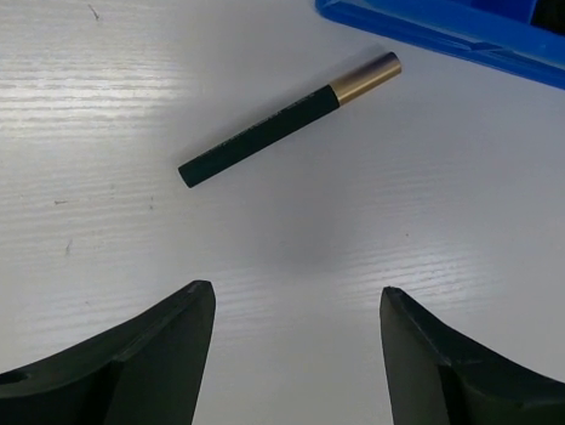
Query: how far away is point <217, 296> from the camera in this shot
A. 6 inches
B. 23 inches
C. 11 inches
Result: C
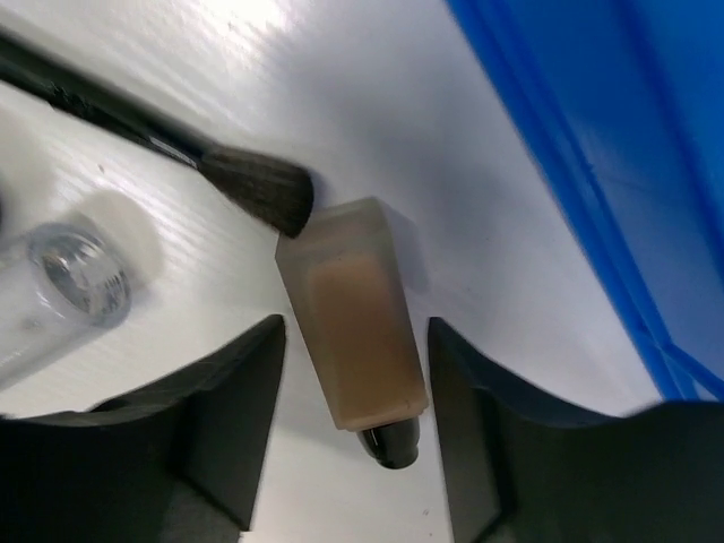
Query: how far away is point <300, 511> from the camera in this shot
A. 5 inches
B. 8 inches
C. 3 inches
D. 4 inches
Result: B
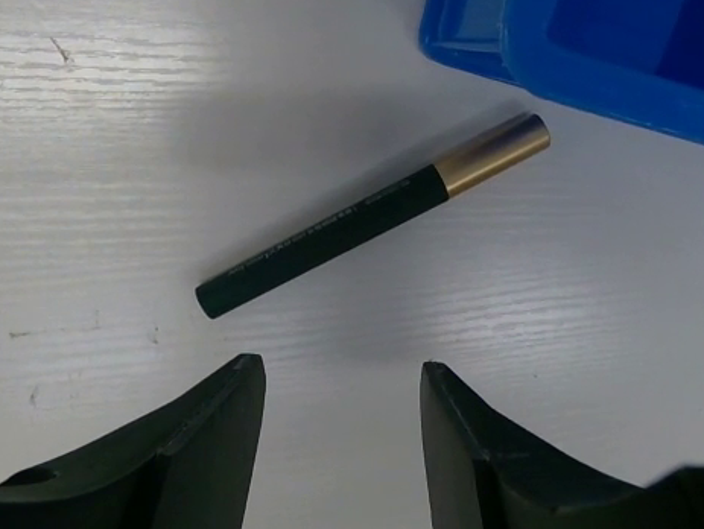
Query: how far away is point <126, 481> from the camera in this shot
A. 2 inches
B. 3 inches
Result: B
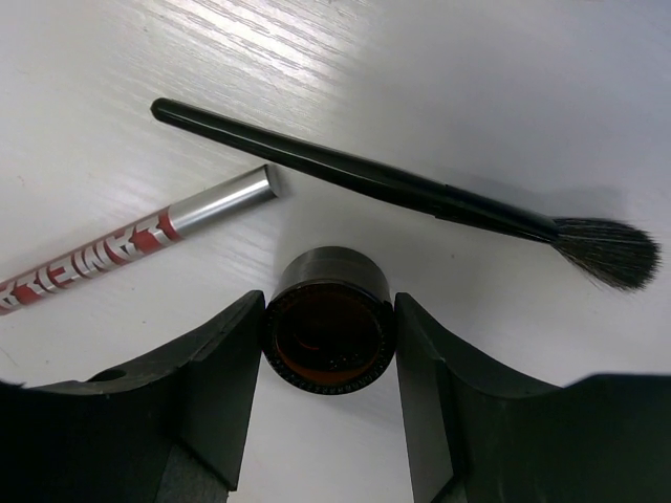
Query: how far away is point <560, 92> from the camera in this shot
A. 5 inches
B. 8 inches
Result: A
